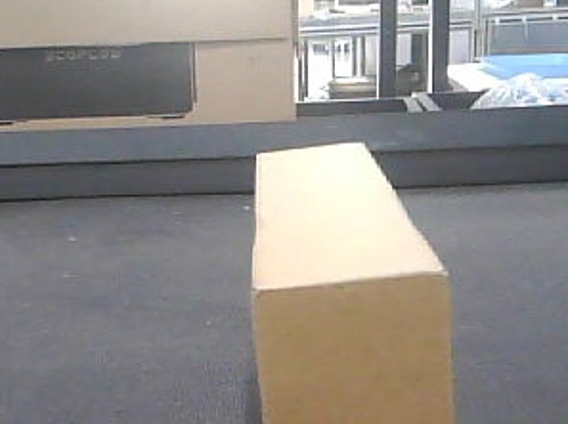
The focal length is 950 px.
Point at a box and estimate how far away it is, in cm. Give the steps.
Location: (352, 308)
Opposite edges: (265, 420), (452, 411)
Span in the image = sqrt((452 - 265)**2 + (420 - 411)**2) = 187 px
Physical span ~ 5.1 cm
Depth = focal length * physical span / span in the image = 950 * 5.1 / 187 = 25.9 cm
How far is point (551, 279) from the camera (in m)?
0.713
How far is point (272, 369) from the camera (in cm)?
25.7
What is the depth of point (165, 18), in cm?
101.5
